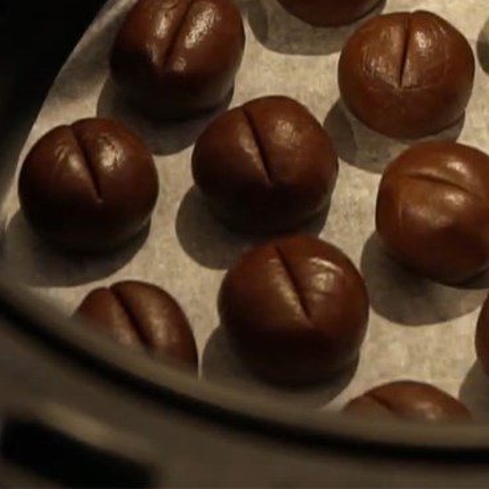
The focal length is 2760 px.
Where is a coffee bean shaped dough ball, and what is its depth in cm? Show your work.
Location: (295, 310)
Opposite edges: (238, 259), (352, 362)
Span in the image = √((352 - 238)² + (362 - 259)²) = 154 px
Actual span ≈ 2.6 cm
Distance = focal length · actual span / span in the image = 2760 · 2.6 / 154 = 46.6 cm
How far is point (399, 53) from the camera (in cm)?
50.0
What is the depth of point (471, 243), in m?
0.473
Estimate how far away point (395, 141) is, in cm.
50.5
